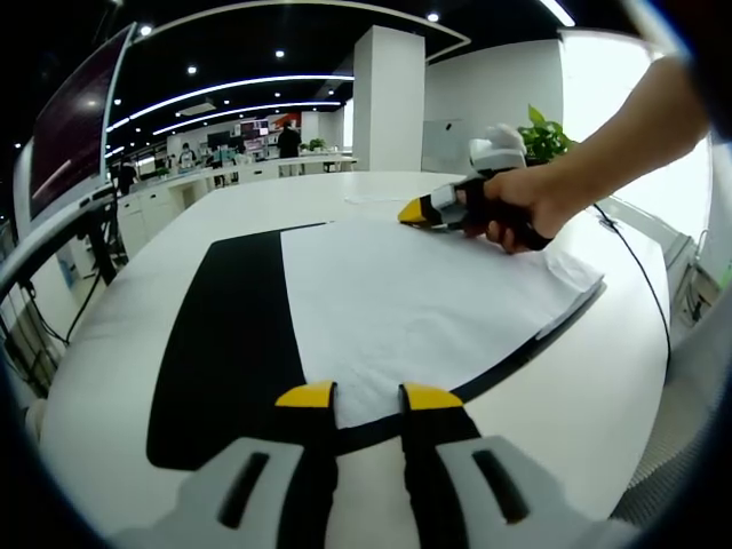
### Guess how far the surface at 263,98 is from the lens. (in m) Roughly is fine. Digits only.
4.63

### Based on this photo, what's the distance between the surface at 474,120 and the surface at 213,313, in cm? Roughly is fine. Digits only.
344

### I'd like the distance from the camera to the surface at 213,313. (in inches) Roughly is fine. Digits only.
7

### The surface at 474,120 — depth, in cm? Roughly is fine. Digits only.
247

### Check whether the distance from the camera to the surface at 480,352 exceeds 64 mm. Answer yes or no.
Yes

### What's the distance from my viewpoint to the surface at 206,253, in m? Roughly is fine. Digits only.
0.27

